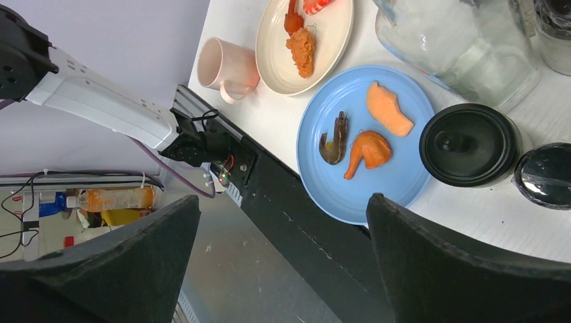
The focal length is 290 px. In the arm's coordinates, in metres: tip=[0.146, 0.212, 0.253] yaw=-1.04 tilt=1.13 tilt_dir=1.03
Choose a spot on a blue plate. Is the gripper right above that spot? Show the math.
Blue plate: pixel (397, 180)
Going straight down, the gripper lands at: (442, 186)
Offset right in the picture: about -0.048 m
Offset up in the picture: about 0.006 m
Picture right, in the arm's axes = (cos(yaw), sin(yaw)) = (cos(-1.04), sin(-1.04)) = (0.506, -0.862)
Picture up, in the arm's axes = (-sin(yaw), cos(yaw)) = (0.862, 0.506)
Move = offset right * picture right + offset up * picture up = -0.048 * (0.506, -0.862) + 0.006 * (0.862, 0.506) = (-0.019, 0.044) m
New position = tip + move = (0.146, 0.212) + (-0.019, 0.044) = (0.127, 0.256) m
Length of the move = sqrt((-0.019)^2 + 0.044^2) = 0.048 m
Lined up (within 0.02 m)? 0.048 >= 0.02, so no
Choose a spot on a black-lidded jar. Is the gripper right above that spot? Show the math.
Black-lidded jar: pixel (475, 144)
Going straight down, the gripper lands at: (442, 186)
Offset right in the picture: about 0.056 m
Offset up in the picture: about 0.033 m
Picture right, in the arm's axes = (cos(yaw), sin(yaw)) = (cos(-1.04), sin(-1.04)) = (0.506, -0.862)
Picture up, in the arm's axes = (-sin(yaw), cos(yaw)) = (0.862, 0.506)
Move = offset right * picture right + offset up * picture up = 0.056 * (0.506, -0.862) + 0.033 * (0.862, 0.506) = (0.057, -0.032) m
New position = tip + move = (0.146, 0.212) + (0.057, -0.032) = (0.203, 0.180) m
Length of the move = sqrt(0.057^2 + (-0.032)^2) = 0.065 m
Lined up (within 0.02 m)? 0.065 >= 0.02, so no
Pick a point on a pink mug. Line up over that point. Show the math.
Pink mug: pixel (229, 75)
Going straight down, the gripper lands at: (442, 186)
Offset right in the picture: about -0.312 m
Offset up in the picture: about 0.184 m
Picture right, in the arm's axes = (cos(yaw), sin(yaw)) = (cos(-1.04), sin(-1.04)) = (0.506, -0.862)
Picture up, in the arm's axes = (-sin(yaw), cos(yaw)) = (0.862, 0.506)
Move = offset right * picture right + offset up * picture up = -0.312 * (0.506, -0.862) + 0.184 * (0.862, 0.506) = (0.001, 0.362) m
New position = tip + move = (0.146, 0.212) + (0.001, 0.362) = (0.147, 0.574) m
Length of the move = sqrt(0.001^2 + 0.362^2) = 0.362 m
Already lined up (within 0.02 m)? 0.362 >= 0.02, so no
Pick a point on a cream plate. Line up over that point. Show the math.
Cream plate: pixel (332, 20)
Going straight down, the gripper lands at: (442, 186)
Offset right in the picture: about -0.142 m
Offset up in the picture: about 0.240 m
Picture right, in the arm's axes = (cos(yaw), sin(yaw)) = (cos(-1.04), sin(-1.04)) = (0.506, -0.862)
Picture up, in the arm's axes = (-sin(yaw), cos(yaw)) = (0.862, 0.506)
Move = offset right * picture right + offset up * picture up = -0.142 * (0.506, -0.862) + 0.240 * (0.862, 0.506) = (0.135, 0.244) m
New position = tip + move = (0.146, 0.212) + (0.135, 0.244) = (0.281, 0.456) m
Length of the move = sqrt(0.135^2 + 0.244^2) = 0.279 m
Already lined up (within 0.02 m)? 0.279 >= 0.02, so no
